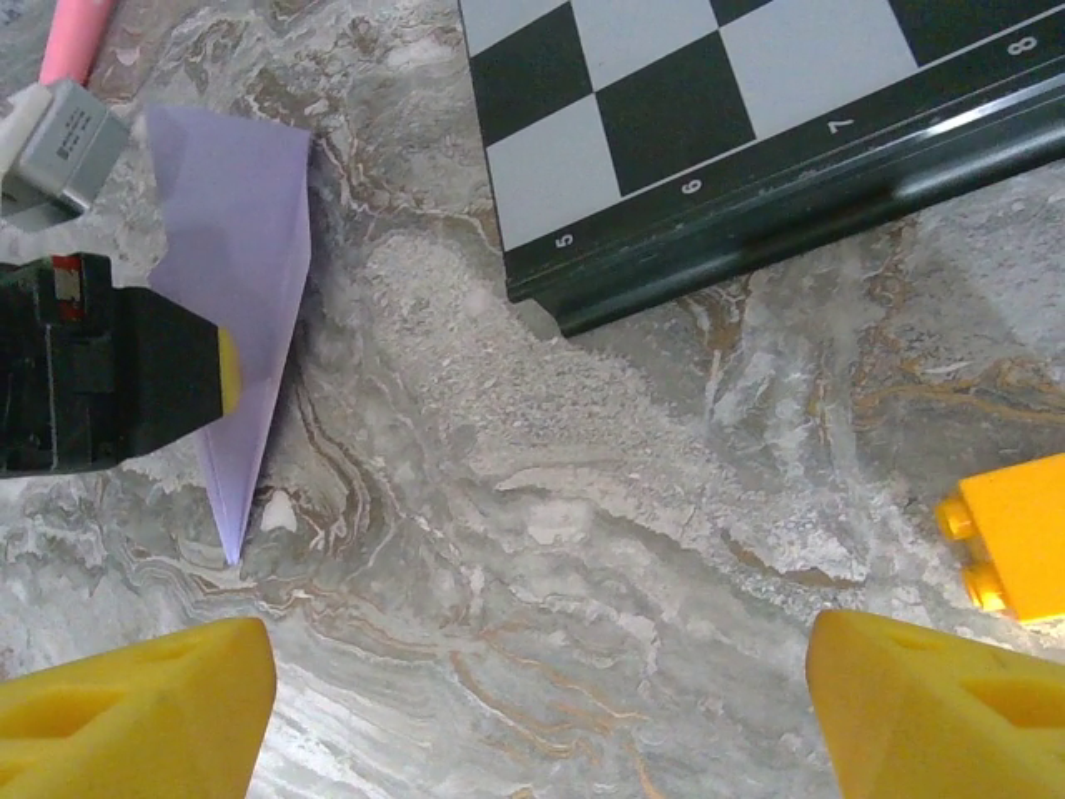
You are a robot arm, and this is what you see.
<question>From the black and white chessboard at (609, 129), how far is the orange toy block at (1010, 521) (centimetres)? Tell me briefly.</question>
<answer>I get 14.6 cm.</answer>
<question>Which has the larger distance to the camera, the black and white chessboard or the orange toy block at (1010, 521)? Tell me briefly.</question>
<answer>The black and white chessboard is the more distant one.</answer>
